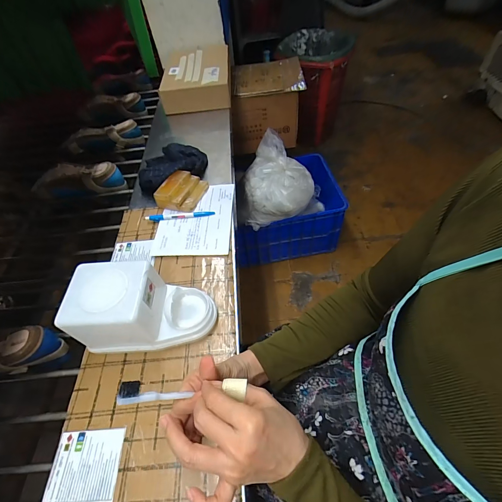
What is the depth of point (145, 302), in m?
0.368
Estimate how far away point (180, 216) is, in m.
0.584
